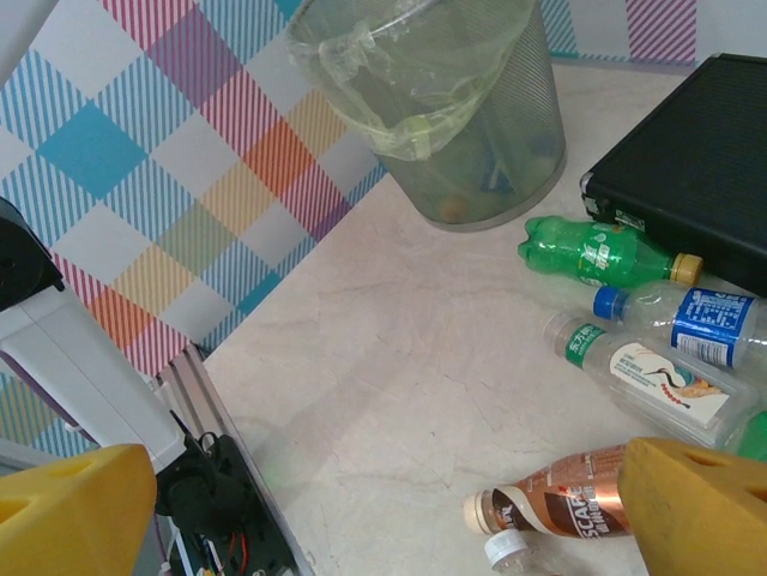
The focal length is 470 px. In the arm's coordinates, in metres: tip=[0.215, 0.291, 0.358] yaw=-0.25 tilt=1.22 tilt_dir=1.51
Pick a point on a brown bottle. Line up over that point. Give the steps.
Brown bottle: pixel (571, 498)
Spot straight below the gripper: below the picture
Error right in the picture: about 0.004 m
Error up in the picture: about 0.072 m
Picture right, in the arm's axes = (cos(yaw), sin(yaw)) = (cos(-0.25), sin(-0.25)) = (0.969, -0.247)
Picture up, in the arm's axes = (-sin(yaw), cos(yaw)) = (0.247, 0.969)
Move = error right * picture right + error up * picture up = 0.004 * (0.969, -0.247) + 0.072 * (0.247, 0.969) = (0.022, 0.069) m
New position = tip + move = (0.215, 0.291) + (0.022, 0.069) = (0.237, 0.360) m
Length of the move = sqrt(0.022^2 + 0.069^2) = 0.072 m
Already lined up (within 0.02 m)? 0.072 >= 0.02, so no
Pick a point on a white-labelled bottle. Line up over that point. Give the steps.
White-labelled bottle: pixel (701, 405)
Spot straight below the gripper: below the picture
Error right in the picture: about 0.104 m
Error up in the picture: about 0.116 m
Picture right, in the arm's axes = (cos(yaw), sin(yaw)) = (cos(-0.25), sin(-0.25)) = (0.969, -0.247)
Picture up, in the arm's axes = (-sin(yaw), cos(yaw)) = (0.247, 0.969)
Move = error right * picture right + error up * picture up = 0.104 * (0.969, -0.247) + 0.116 * (0.247, 0.969) = (0.129, 0.087) m
New position = tip + move = (0.215, 0.291) + (0.129, 0.087) = (0.344, 0.378) m
Length of the move = sqrt(0.129^2 + 0.087^2) = 0.156 m
Already lined up (within 0.02 m)? 0.156 >= 0.02, so no
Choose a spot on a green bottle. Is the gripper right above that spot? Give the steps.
Green bottle: pixel (603, 255)
Spot straight below the gripper: below the picture
Error right in the picture: about 0.086 m
Error up in the picture: about 0.271 m
Picture right, in the arm's axes = (cos(yaw), sin(yaw)) = (cos(-0.25), sin(-0.25)) = (0.969, -0.247)
Picture up, in the arm's axes = (-sin(yaw), cos(yaw)) = (0.247, 0.969)
Move = error right * picture right + error up * picture up = 0.086 * (0.969, -0.247) + 0.271 * (0.247, 0.969) = (0.150, 0.241) m
New position = tip + move = (0.215, 0.291) + (0.150, 0.241) = (0.365, 0.532) m
Length of the move = sqrt(0.150^2 + 0.241^2) = 0.284 m
Lined up (within 0.02 m)? 0.284 >= 0.02, so no
